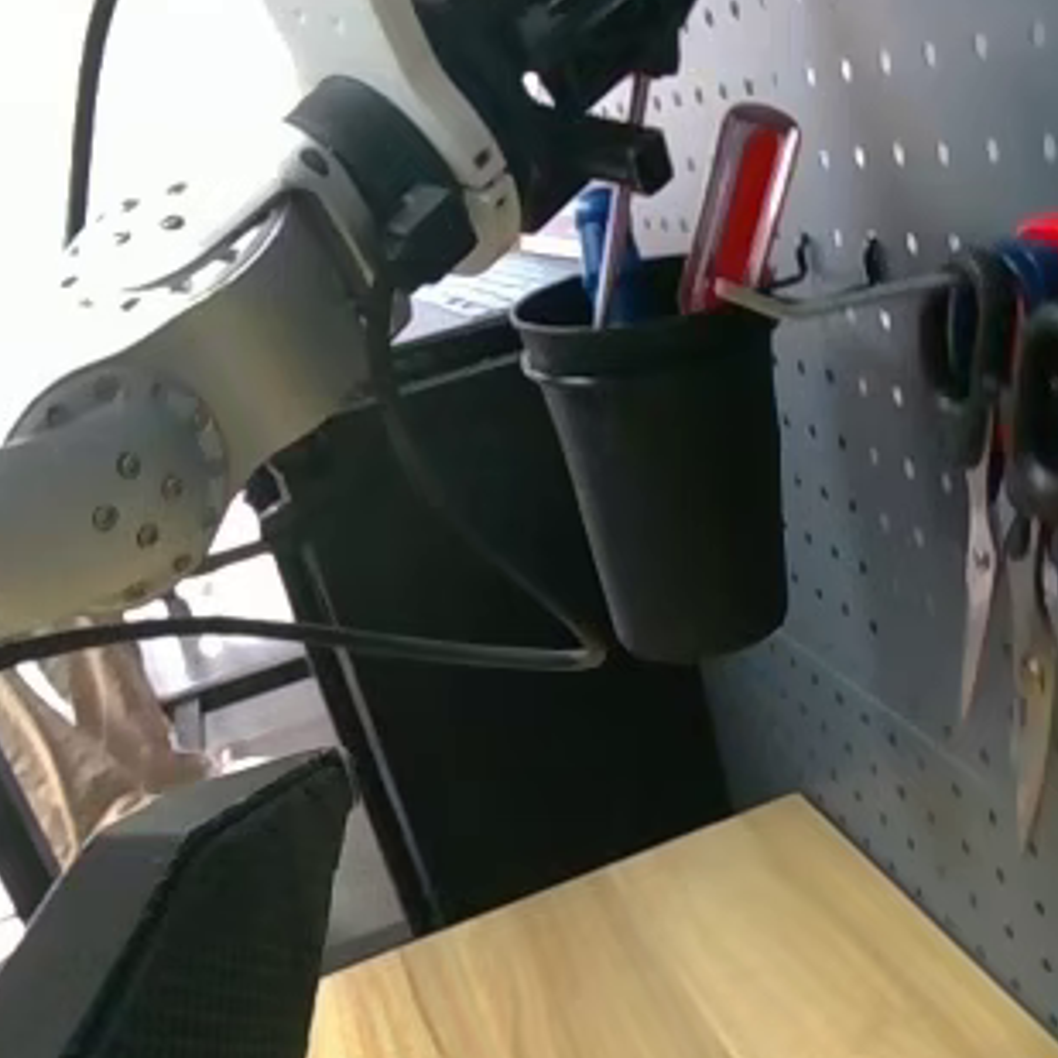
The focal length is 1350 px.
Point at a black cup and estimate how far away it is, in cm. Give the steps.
Pixel: (665, 398)
Edge pixels: (575, 491), (776, 422)
Size in pixels = √((776 − 575)² + (491 − 422)²) = 213 px
Physical size ≈ 6.3 cm
Depth = focal length × physical size / size in pixels = 1350 × 6.3 / 213 = 39.9 cm
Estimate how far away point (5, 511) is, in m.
0.254
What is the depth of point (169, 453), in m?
0.275
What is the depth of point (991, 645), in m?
0.408
